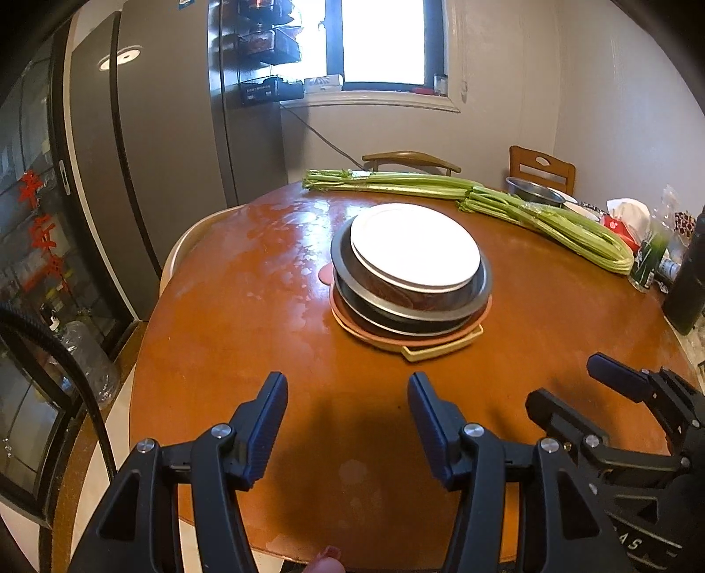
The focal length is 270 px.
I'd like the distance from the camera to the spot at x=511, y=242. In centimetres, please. roughly 40 centimetres
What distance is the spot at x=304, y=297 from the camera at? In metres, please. roughly 0.29 metres
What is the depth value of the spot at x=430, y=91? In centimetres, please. roughly 100 centimetres
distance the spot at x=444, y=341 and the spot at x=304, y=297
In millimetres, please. roughly 156 millimetres
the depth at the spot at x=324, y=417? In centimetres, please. roughly 19 centimetres
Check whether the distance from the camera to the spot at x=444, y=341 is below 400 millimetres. yes
